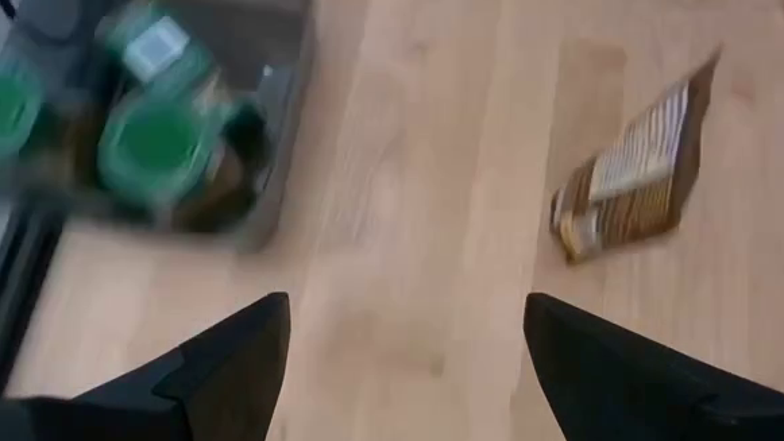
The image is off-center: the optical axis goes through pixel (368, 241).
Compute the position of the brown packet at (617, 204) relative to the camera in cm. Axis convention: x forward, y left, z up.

(21.4, -12.3, 1.9)

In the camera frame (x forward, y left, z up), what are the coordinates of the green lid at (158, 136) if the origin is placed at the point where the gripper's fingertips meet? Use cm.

(6.5, 9.4, 6.1)

